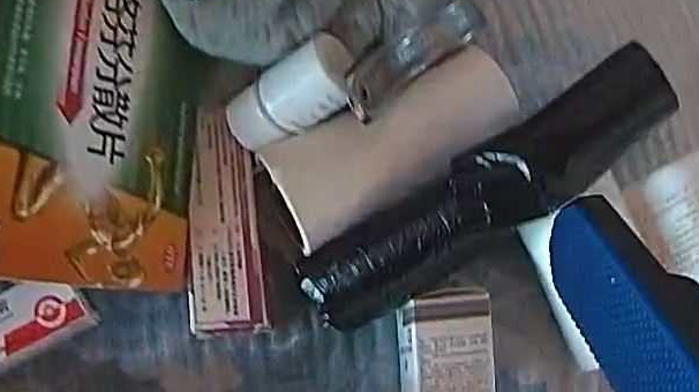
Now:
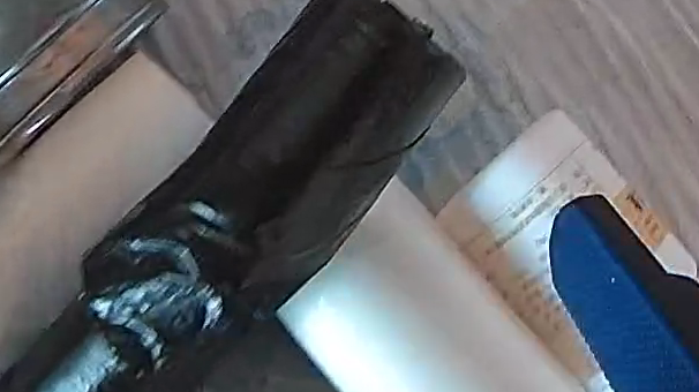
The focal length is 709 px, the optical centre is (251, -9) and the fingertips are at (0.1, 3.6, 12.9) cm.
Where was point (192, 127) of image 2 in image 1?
[510, 103]
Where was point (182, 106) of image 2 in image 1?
[504, 88]
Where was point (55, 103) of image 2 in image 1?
[421, 65]
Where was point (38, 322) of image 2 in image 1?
[386, 198]
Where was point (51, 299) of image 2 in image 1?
[403, 183]
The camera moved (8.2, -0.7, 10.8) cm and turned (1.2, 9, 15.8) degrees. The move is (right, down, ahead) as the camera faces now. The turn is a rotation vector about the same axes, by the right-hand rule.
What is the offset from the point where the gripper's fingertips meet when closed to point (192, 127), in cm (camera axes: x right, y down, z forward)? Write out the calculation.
In image 1: (510, 103)
Lens distortion: too large to triangulate
Depth by eye ≈ 17.0 cm
Right of the camera = (x − centre x) × depth / focal length = (192 − 251) × 17.0 / 709 = -1.4 cm
Down from the camera = (y − centre y) × depth / focal length = (127 − (-9)) × 17.0 / 709 = 3.3 cm
From the fingertips = (right, down, depth) − fingertips = (-1.4, 3.3, 17.0) − (0.1, 3.6, 12.9) = (-1.5, -0.3, 4.1) cm
Between the fingers? no
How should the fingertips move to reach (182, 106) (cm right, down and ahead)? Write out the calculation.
In image 1: (504, 88)
Lens distortion: too large to triangulate
Depth by eye ≈ 17.1 cm
Right of the camera = (x − centre x) × depth / focal length = (182 − 251) × 17.1 / 709 = -1.7 cm
Down from the camera = (y − centre y) × depth / focal length = (106 − (-9)) × 17.1 / 709 = 2.8 cm
From the fingertips = (right, down, depth) − fingertips = (-1.7, 2.8, 17.1) − (0.1, 3.6, 12.9) = (-1.8, -0.8, 4.2) cm
Between the fingers? no
